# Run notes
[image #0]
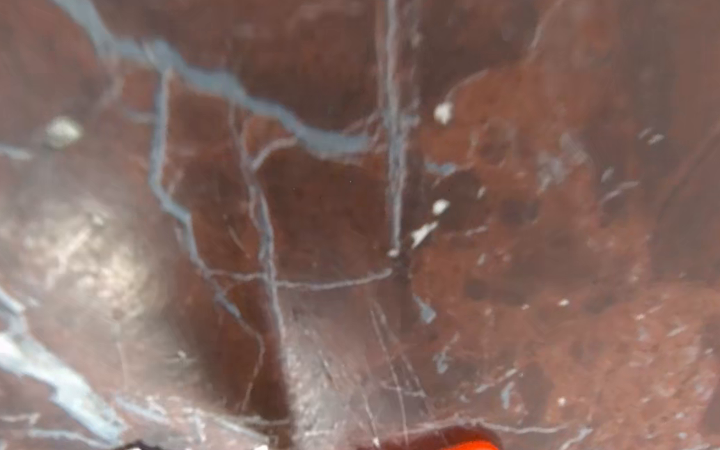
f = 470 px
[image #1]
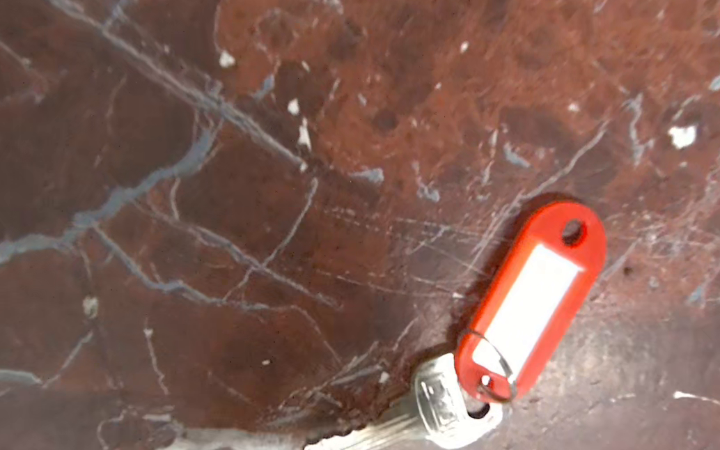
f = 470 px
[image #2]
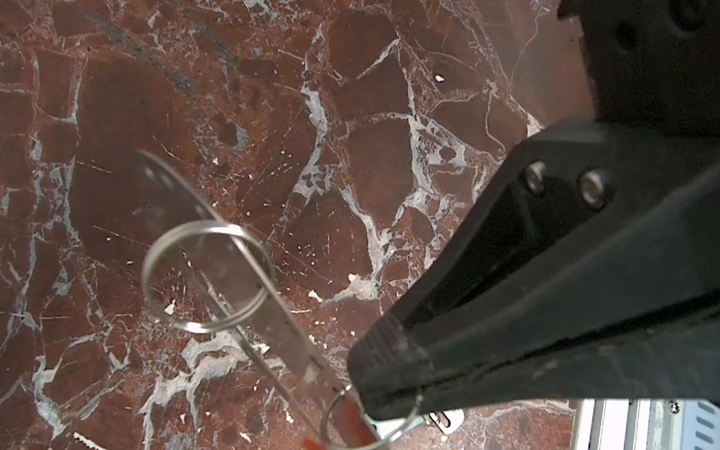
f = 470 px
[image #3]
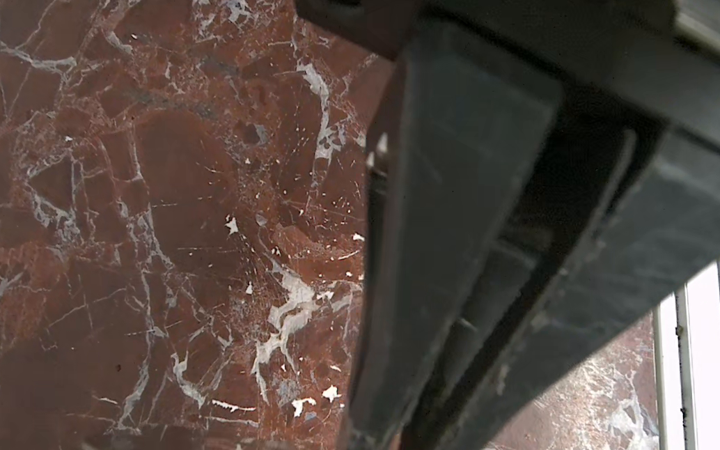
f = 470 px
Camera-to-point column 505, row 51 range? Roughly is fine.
around 63 mm
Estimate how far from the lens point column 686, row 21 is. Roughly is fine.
around 67 mm
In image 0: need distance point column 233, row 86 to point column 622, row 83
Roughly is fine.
around 66 mm
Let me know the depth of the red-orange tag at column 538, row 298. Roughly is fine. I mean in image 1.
around 108 mm
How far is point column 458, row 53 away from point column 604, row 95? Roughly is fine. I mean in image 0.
around 29 mm
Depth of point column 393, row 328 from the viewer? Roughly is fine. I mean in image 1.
around 110 mm
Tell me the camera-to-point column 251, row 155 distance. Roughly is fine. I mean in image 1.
around 101 mm
